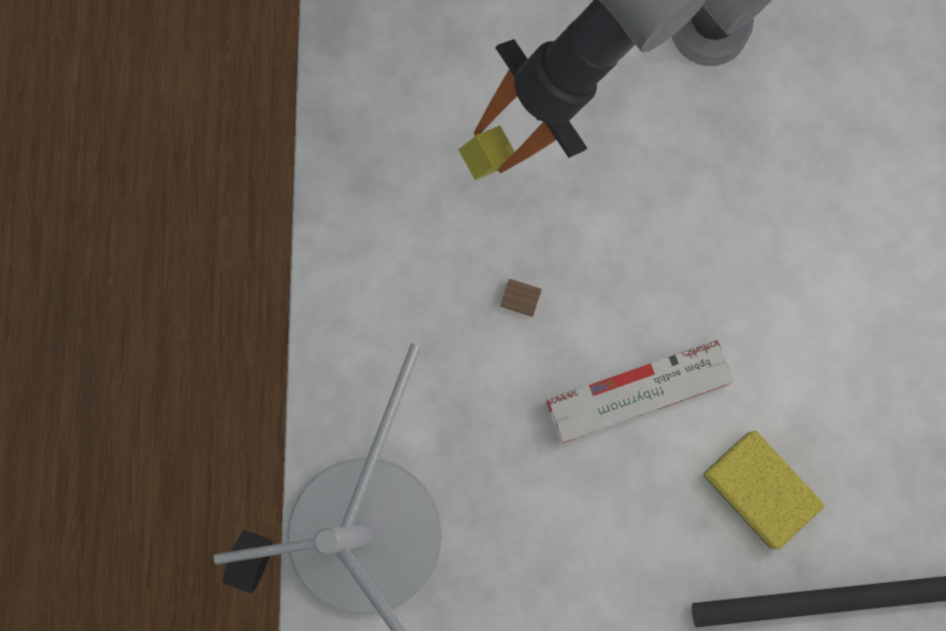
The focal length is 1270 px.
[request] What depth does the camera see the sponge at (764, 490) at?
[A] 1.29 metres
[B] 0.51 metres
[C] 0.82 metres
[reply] [A]
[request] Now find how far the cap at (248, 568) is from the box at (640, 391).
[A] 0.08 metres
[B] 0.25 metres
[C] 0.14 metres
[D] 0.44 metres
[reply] [D]
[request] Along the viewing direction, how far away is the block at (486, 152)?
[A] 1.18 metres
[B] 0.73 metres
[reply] [A]
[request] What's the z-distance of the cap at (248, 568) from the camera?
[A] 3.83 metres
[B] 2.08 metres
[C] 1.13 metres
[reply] [C]
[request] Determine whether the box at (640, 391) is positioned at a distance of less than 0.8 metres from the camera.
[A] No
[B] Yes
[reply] [A]
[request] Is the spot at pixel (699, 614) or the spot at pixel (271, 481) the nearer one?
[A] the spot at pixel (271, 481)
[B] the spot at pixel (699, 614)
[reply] [B]
